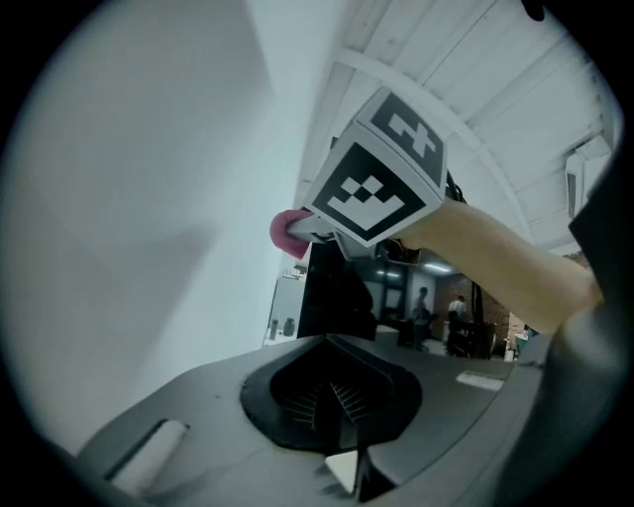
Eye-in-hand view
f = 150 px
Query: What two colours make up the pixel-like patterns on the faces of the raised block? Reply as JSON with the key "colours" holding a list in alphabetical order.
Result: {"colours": ["black", "white"]}
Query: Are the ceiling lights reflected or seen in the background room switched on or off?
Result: Switched on
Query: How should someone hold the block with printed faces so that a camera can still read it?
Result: Hold it so that your fingers don't cover the printed patterns.
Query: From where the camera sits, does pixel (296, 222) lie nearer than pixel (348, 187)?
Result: No.
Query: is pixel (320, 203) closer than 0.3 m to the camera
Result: Yes.
